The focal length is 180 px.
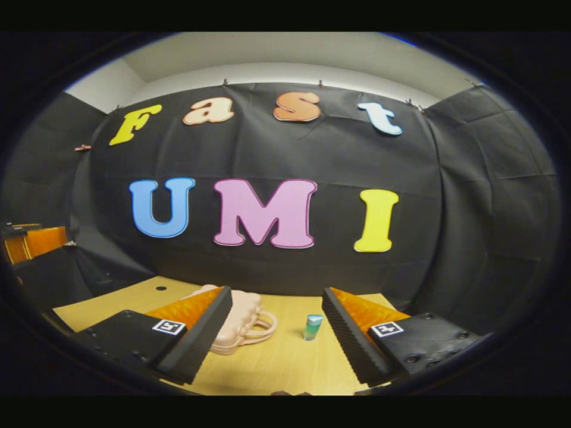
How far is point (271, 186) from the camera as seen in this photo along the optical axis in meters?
0.631

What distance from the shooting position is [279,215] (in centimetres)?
63.3

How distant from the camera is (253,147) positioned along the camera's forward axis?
0.618 metres

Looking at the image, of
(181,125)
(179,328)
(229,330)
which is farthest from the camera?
(181,125)

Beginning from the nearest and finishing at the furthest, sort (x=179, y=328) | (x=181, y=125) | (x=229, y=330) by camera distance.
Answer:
(x=179, y=328) < (x=229, y=330) < (x=181, y=125)

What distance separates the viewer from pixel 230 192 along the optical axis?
0.630 meters

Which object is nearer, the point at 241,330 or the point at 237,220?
the point at 241,330

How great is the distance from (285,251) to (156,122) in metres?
0.863

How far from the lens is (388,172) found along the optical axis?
2.023ft

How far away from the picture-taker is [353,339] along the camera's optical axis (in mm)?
65

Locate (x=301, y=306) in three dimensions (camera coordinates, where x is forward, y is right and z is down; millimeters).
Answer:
(636, 69, 420)

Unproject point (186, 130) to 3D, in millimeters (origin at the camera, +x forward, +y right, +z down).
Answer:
(603, -419, -428)

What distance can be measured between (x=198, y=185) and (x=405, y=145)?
92.0cm

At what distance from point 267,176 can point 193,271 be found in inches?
21.91

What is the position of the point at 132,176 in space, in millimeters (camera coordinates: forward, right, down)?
(507, -621, -197)

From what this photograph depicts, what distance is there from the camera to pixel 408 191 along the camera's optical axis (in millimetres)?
620

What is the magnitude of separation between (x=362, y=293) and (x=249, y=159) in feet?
2.585

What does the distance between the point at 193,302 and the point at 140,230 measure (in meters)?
0.719

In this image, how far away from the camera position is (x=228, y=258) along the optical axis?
0.665 m

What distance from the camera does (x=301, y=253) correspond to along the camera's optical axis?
65.1cm

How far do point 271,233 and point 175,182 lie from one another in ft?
1.492

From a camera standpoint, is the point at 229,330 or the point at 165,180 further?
the point at 165,180
